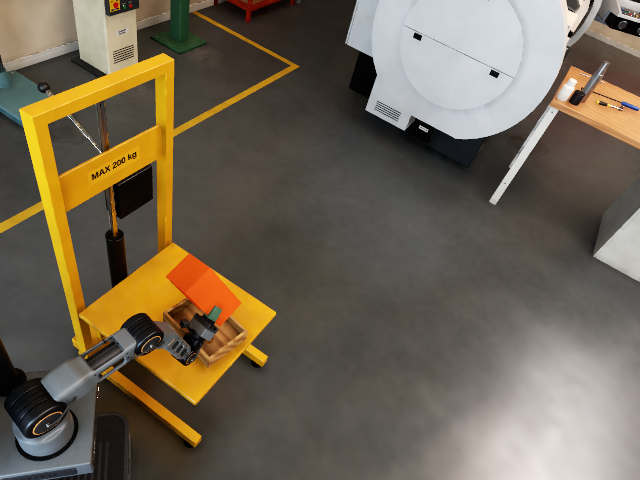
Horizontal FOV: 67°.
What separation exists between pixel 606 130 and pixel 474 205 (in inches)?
39.37

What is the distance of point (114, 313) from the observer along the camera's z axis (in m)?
1.935

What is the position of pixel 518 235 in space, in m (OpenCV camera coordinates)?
(1.471, -0.033, 3.597)

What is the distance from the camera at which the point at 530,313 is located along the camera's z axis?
3085 mm

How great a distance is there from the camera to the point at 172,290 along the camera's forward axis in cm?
206.9

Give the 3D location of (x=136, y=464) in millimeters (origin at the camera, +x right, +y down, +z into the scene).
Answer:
(-753, 921, 1993)

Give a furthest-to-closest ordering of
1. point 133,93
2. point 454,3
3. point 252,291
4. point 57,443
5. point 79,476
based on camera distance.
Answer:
point 133,93
point 454,3
point 252,291
point 79,476
point 57,443

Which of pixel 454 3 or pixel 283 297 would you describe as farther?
pixel 454 3

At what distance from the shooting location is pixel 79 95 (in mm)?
1362

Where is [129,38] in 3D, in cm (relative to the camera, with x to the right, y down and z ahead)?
(-144.8, -153.2, 369.1)

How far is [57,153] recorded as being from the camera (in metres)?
3.082

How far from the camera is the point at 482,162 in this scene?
13.667ft

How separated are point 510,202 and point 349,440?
244.2 centimetres

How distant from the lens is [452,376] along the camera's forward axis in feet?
8.635

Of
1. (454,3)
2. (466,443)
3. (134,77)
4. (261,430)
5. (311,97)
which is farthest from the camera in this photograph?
(311,97)

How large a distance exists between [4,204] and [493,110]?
10.333ft

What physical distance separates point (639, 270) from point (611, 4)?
2496 millimetres

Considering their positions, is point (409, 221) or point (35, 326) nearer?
point (35, 326)

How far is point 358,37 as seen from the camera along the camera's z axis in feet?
13.308

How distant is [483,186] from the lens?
3924 millimetres

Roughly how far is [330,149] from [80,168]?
2.453 metres

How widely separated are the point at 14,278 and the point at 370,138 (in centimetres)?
271.7

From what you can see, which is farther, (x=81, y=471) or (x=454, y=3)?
(x=454, y=3)
